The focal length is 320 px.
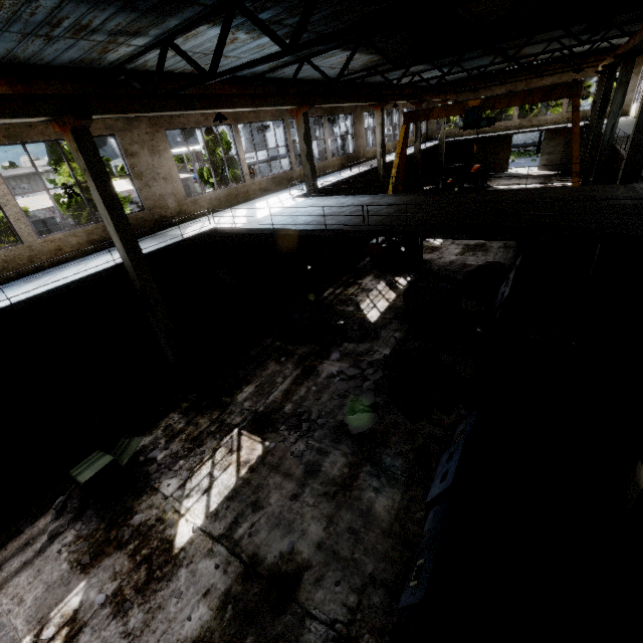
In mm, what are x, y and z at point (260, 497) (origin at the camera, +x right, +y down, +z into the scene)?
(-1319, 3826, 6977)

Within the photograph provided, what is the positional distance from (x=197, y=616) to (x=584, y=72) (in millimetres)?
44757

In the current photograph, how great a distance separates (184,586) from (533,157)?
191ft

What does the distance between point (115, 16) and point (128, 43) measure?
6.53 feet

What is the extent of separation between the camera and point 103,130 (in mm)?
11086

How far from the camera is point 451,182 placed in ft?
86.4

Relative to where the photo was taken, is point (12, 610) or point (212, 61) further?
point (212, 61)

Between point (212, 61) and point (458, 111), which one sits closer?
point (212, 61)

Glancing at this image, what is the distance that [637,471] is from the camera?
492 centimetres

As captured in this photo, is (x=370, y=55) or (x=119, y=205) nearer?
(x=119, y=205)

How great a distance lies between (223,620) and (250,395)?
536cm

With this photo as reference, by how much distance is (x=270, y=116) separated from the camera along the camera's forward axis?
1728cm

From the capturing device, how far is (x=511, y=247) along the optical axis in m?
17.0

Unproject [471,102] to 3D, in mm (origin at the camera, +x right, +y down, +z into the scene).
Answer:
(8796, -12797, 18828)

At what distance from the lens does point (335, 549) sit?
591cm

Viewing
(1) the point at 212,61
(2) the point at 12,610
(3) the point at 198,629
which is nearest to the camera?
(3) the point at 198,629

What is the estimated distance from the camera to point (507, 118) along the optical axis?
149ft

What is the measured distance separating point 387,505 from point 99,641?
530 cm

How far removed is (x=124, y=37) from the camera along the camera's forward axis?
28.7 feet

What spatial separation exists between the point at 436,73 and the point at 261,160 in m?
22.2

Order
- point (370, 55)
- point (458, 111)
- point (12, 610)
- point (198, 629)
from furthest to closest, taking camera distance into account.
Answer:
point (458, 111) > point (370, 55) > point (12, 610) > point (198, 629)

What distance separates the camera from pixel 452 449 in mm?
5680

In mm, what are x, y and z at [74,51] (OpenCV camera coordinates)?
(-6947, -7597, 9055)
